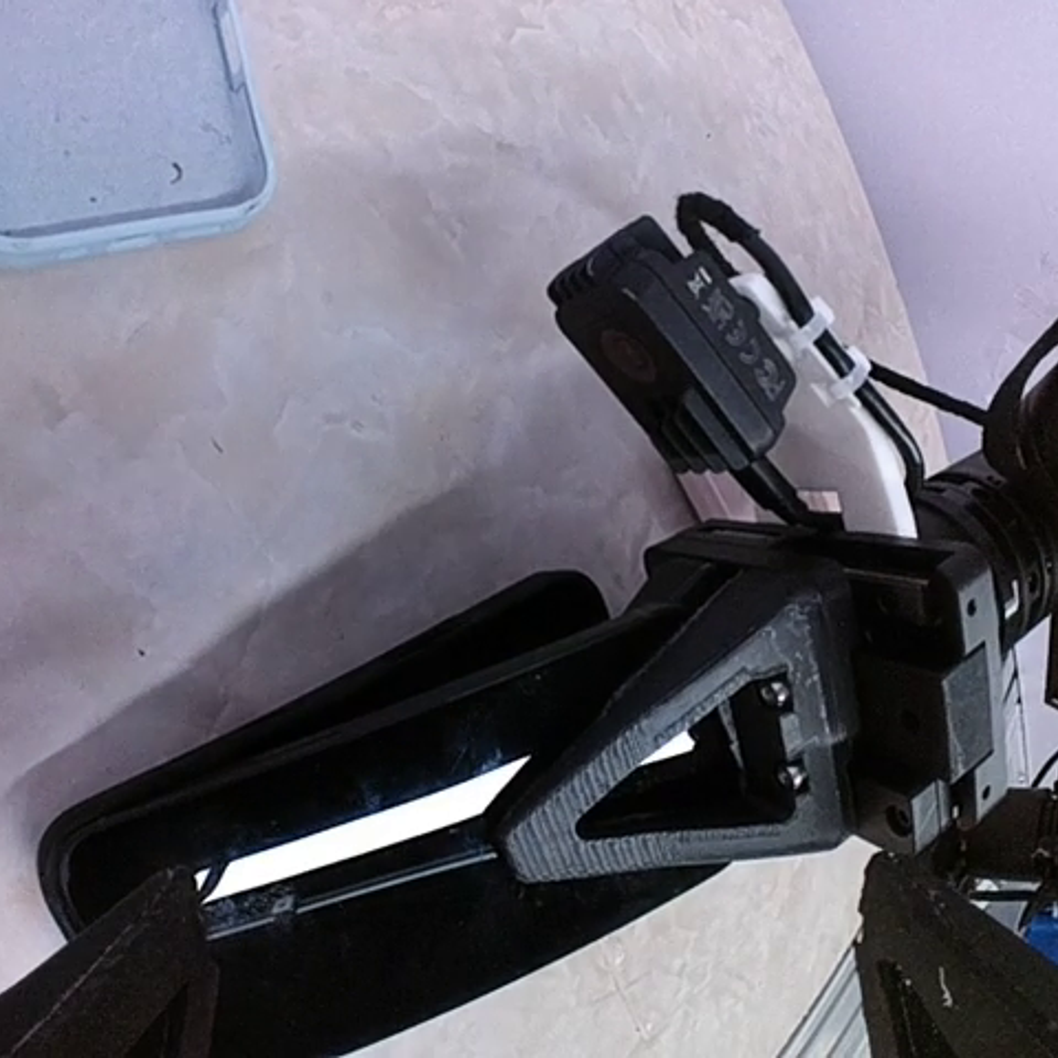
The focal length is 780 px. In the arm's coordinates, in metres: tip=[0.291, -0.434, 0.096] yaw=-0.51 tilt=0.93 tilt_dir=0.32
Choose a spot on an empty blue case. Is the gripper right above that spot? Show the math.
Empty blue case: pixel (102, 111)
Going straight down, the gripper lands at: (322, 841)
Error right in the image ≈ -0.055 m
Error up in the image ≈ 0.158 m
Image right, in the arm's axes = (cos(yaw), sin(yaw)) = (cos(-0.51), sin(-0.51)) = (0.873, -0.488)
Image up, in the arm's axes = (-sin(yaw), cos(yaw)) = (0.488, 0.873)
Move = error right * image right + error up * image up = -0.055 * (0.873, -0.488) + 0.158 * (0.488, 0.873) = (0.029, 0.165) m
Target = tip + move = (0.291, -0.434) + (0.029, 0.165) = (0.320, -0.269) m
Distance to move = sqrt(0.029^2 + 0.165^2) = 0.168 m
Lined up (within 0.02 m)? 0.168 >= 0.02, so no
